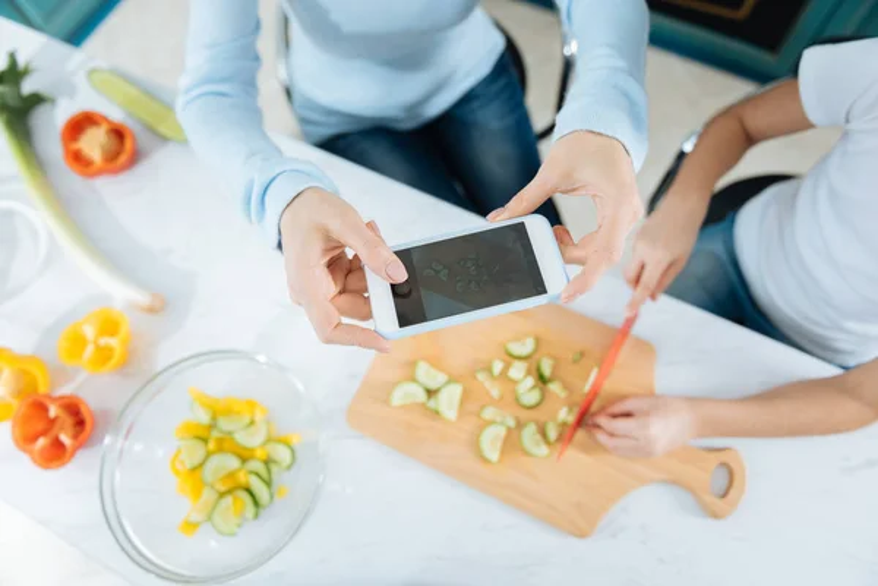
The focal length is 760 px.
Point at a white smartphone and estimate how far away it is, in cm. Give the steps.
Pixel: (468, 277)
Opposite edges: (372, 306), (559, 251)
Apparent size = √((559 − 372)² + (306 − 251)²) = 195 px
Physical size ≈ 14.8 cm
Depth = focal length × physical size ÷ apparent size = 760 × 14.8 ÷ 195 = 57.7 cm
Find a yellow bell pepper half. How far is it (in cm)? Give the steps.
Pixel: (95, 342)
Opposite edges: (59, 358), (128, 325)
Apparent size = √((128 − 59)² + (358 − 325)²) = 76 px
Physical size ≈ 7.0 cm
Depth = focal length × physical size ÷ apparent size = 760 × 7.0 ÷ 76 = 70.0 cm
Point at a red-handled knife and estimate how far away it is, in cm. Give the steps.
Pixel: (599, 380)
Opposite edges: (558, 459), (635, 312)
Apparent size = √((635 − 558)² + (459 − 312)²) = 166 px
Physical size ≈ 15.0 cm
Depth = focal length × physical size ÷ apparent size = 760 × 15.0 ÷ 166 = 68.7 cm
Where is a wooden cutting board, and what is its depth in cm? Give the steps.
Pixel: (515, 469)
Opposite edges: (366, 375), (744, 481)
Apparent size = √((744 − 366)² + (481 − 375)²) = 393 px
Physical size ≈ 34.7 cm
Depth = focal length × physical size ÷ apparent size = 760 × 34.7 ÷ 393 = 67.1 cm
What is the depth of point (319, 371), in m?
0.704
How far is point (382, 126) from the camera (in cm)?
87.1
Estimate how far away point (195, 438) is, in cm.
66.7
